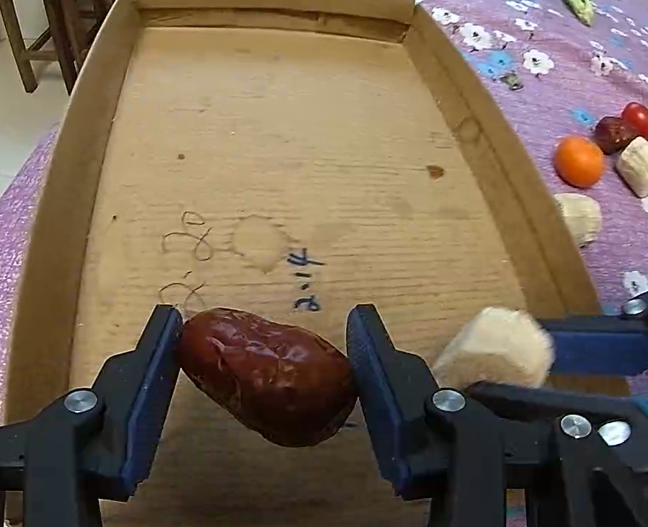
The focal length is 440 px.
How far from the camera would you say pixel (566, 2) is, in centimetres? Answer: 44.9 cm.
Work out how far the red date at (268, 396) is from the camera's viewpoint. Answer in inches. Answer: 3.9 in.
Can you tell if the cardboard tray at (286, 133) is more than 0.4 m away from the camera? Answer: No.
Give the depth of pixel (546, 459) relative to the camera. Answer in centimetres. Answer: 7.3 cm.
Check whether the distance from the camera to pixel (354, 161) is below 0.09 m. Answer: No.
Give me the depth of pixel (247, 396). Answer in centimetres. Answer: 9.9 cm.
